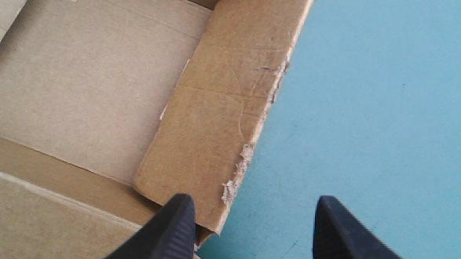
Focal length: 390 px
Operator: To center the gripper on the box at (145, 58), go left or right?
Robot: left
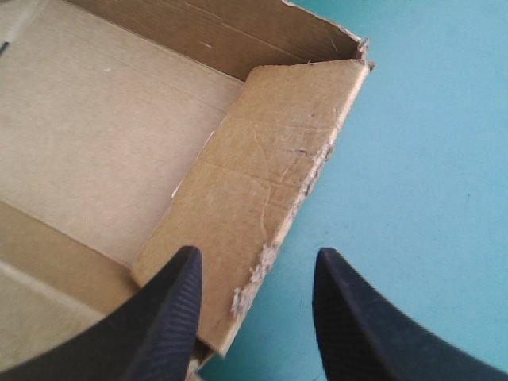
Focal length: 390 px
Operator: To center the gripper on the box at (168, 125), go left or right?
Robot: left
